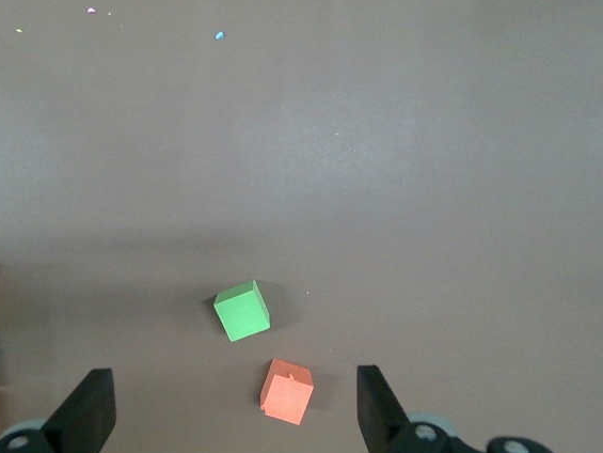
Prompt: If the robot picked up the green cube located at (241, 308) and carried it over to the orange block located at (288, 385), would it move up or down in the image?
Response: Down.

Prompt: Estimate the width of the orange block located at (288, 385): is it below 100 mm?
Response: Yes.

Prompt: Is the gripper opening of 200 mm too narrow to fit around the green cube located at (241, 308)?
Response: No.

